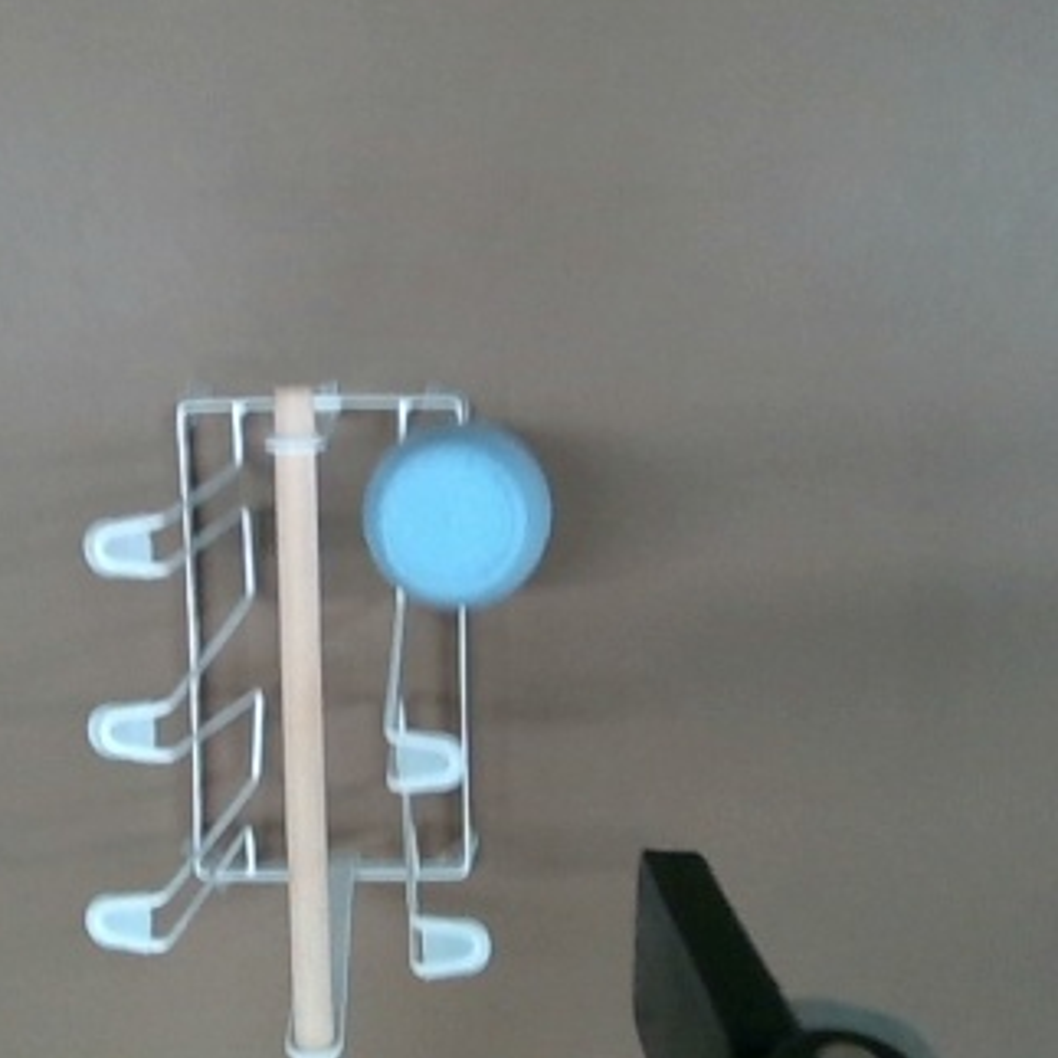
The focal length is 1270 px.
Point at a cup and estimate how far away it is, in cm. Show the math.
Pixel: (460, 515)
Opposite edges: (365, 517), (551, 517)
Size in pixels = 551 - 365 = 186 px
Actual size: about 6.7 cm
Distance = focal length * actual size / size in pixels = 1270 * 6.7 / 186 = 45.7 cm
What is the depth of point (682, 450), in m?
0.592
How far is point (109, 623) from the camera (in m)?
0.612
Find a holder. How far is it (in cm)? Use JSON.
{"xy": [299, 725], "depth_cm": 43.3}
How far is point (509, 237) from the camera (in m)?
0.587
